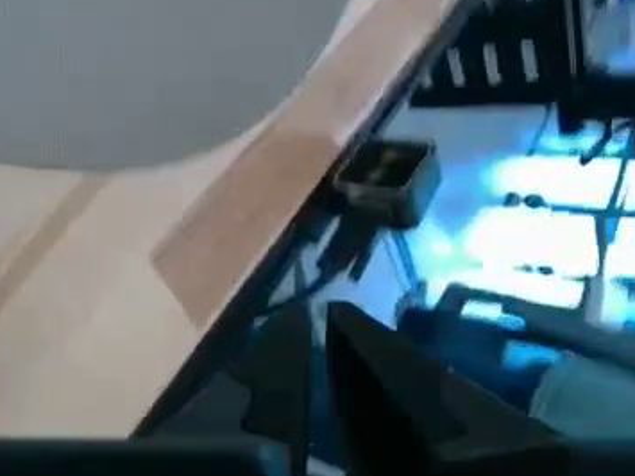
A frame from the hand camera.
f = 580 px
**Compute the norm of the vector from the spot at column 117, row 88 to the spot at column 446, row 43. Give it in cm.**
28.9 cm

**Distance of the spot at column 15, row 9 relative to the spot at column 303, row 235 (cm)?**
18.3 cm

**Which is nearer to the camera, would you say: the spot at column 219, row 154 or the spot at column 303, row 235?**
The spot at column 219, row 154

